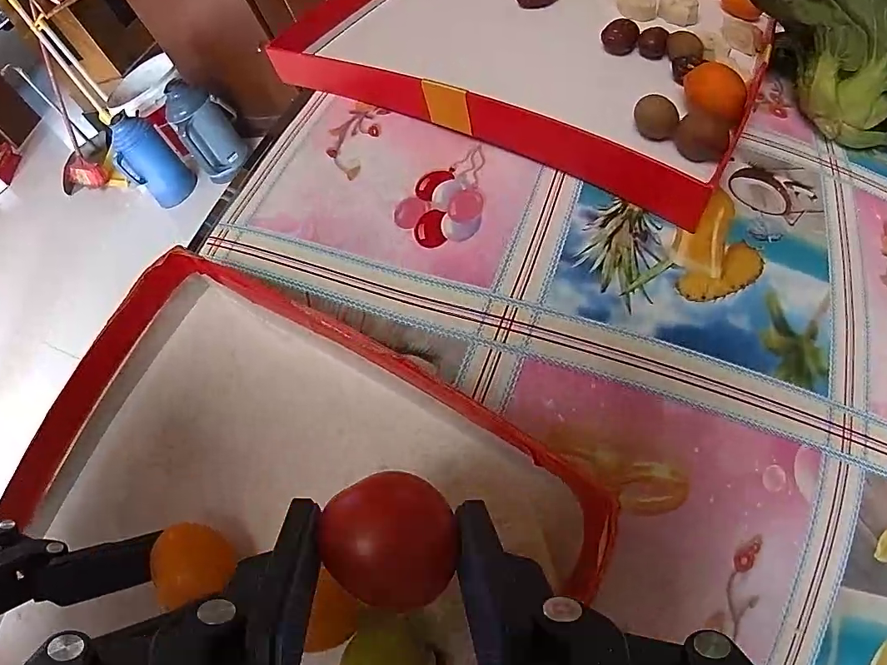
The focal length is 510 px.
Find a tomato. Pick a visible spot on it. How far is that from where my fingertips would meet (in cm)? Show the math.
Where the fingertips would meet: at (388, 523), depth: about 12.9 cm
Tomato: at (386, 536), depth: about 10.3 cm
Forward = object depth - fingertip depth = 10.3 - 12.9 = -2.6 cm
Right of the fingertips: about -0.1 cm
Down from the fingertips: about -0.5 cm
Total distance = sqrt(forward^2 + right^2 + down^2) = sqrt((-2.6)^2 + (-0.1)^2 + (-0.5)^2) = 2.6 cm
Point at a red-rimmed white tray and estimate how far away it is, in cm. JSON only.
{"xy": [428, 37], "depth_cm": 26.7}
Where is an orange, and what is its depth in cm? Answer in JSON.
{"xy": [192, 563], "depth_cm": 14.9}
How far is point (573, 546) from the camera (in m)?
0.152
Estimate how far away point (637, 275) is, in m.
0.184
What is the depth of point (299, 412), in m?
0.193
